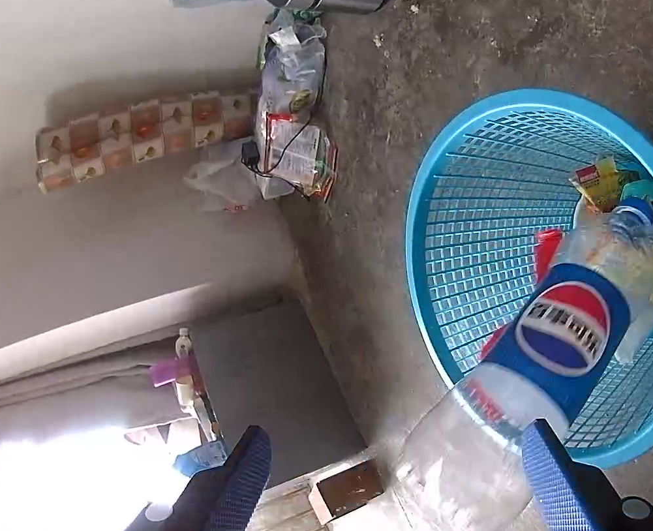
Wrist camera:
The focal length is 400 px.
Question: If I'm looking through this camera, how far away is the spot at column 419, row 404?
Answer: 79.4 centimeters

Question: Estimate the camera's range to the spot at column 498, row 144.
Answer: 26.6 centimeters

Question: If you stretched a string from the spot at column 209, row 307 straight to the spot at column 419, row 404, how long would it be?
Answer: 88.1 centimeters

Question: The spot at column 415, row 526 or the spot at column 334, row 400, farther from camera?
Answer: the spot at column 334, row 400

